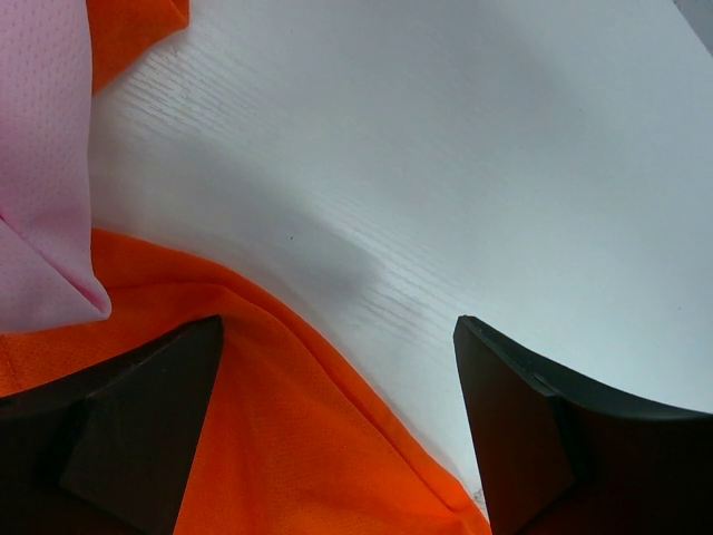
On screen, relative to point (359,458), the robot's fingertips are higher.
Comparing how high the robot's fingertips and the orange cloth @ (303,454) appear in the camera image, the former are higher.
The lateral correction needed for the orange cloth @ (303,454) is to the left.
